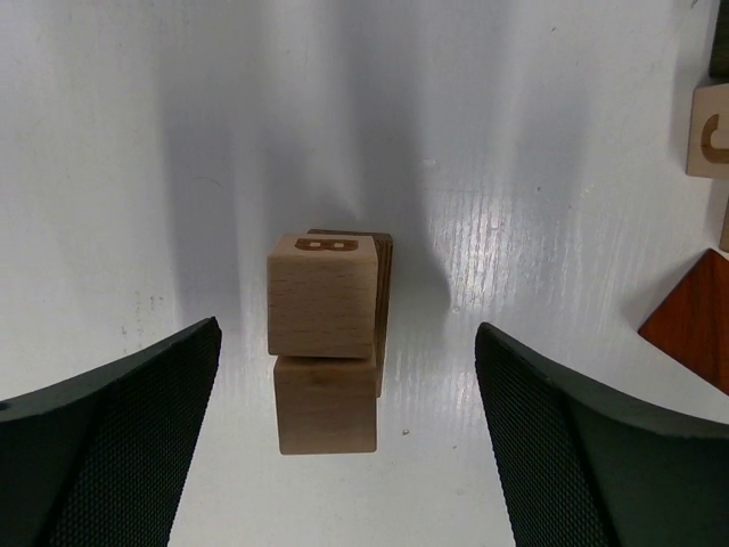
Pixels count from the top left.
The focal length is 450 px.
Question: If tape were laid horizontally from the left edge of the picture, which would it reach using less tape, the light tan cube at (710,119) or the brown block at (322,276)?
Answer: the brown block

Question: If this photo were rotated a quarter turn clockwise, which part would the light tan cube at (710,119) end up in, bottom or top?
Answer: bottom

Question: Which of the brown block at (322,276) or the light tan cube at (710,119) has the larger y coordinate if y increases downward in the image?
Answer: the brown block

